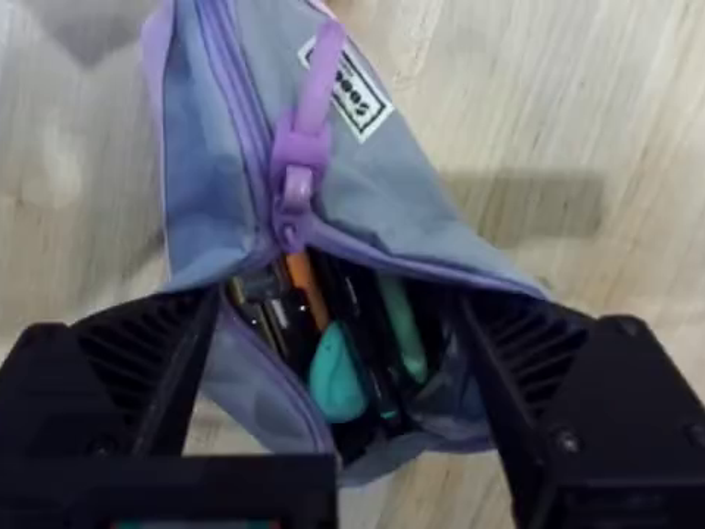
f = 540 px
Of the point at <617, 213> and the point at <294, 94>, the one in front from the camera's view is the point at <294, 94>.
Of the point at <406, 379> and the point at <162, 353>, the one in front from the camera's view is the point at <162, 353>.
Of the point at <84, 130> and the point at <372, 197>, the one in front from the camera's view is the point at <372, 197>.
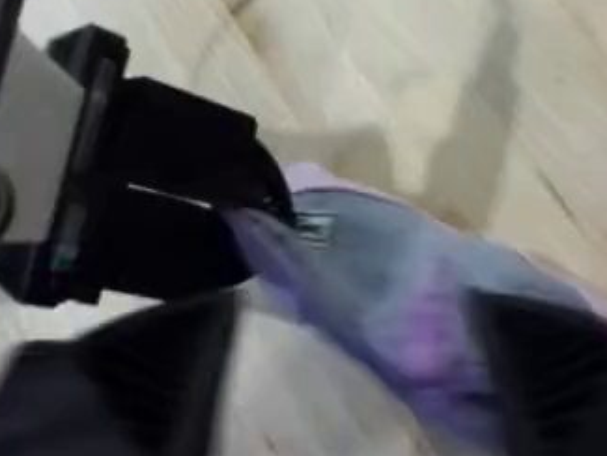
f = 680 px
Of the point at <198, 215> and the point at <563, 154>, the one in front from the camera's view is the point at <198, 215>.
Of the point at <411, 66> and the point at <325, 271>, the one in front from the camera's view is the point at <325, 271>.
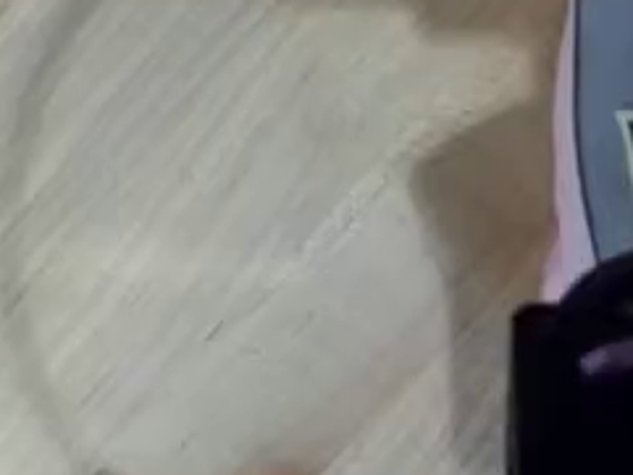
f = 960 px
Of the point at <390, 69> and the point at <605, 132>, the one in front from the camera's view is the point at <605, 132>.
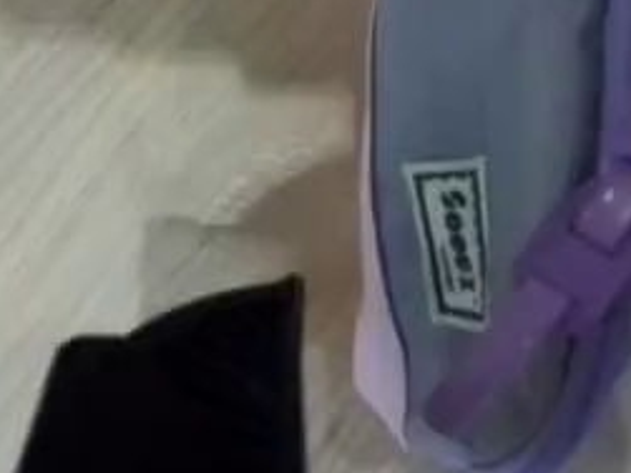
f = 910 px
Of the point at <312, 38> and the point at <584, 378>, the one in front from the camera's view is the point at <584, 378>.
